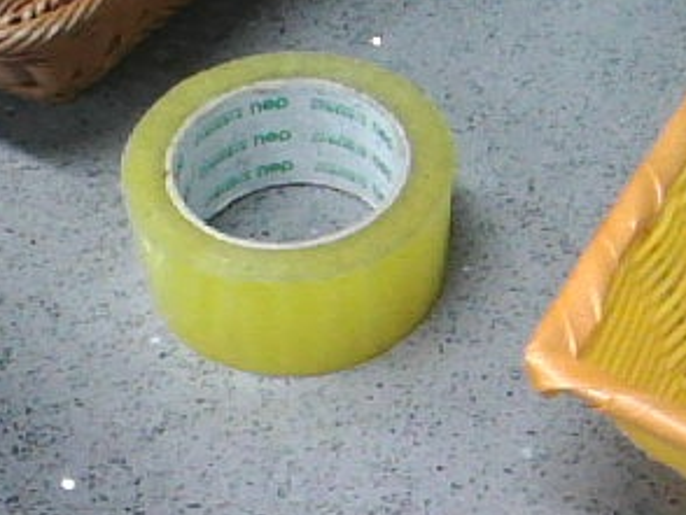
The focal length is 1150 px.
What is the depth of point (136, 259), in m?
0.428
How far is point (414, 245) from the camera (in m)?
0.365
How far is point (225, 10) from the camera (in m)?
0.508
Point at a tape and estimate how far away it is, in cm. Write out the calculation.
Location: (276, 308)
Opposite edges: (129, 214), (449, 214)
Span in pixels = 449 - 129 = 320 px
Actual span ≈ 10.4 cm
Distance = focal length · actual span / span in pixels = 1150 · 10.4 / 320 = 37.4 cm
